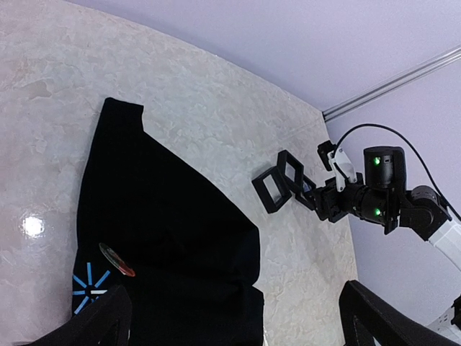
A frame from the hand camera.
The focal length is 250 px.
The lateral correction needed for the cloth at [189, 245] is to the left.
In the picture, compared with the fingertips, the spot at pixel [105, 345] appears lower.
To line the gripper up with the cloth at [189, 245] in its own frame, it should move 0.05 m left and 0.12 m down.
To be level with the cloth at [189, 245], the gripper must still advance 0.17 m.
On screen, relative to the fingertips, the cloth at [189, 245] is higher.
